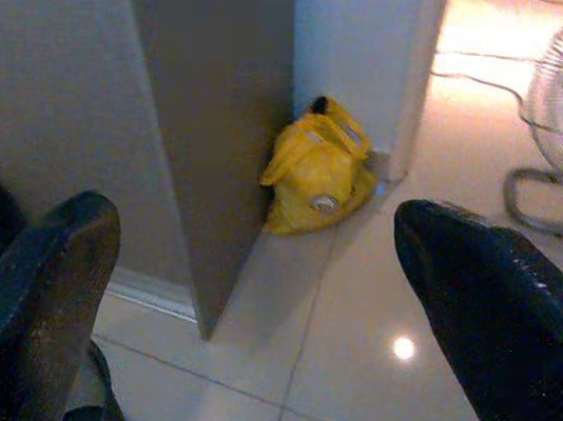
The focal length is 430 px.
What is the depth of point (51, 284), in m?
0.066
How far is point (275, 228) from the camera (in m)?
1.020
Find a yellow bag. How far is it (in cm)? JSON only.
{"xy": [317, 171], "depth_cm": 90.7}
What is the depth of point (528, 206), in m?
1.005
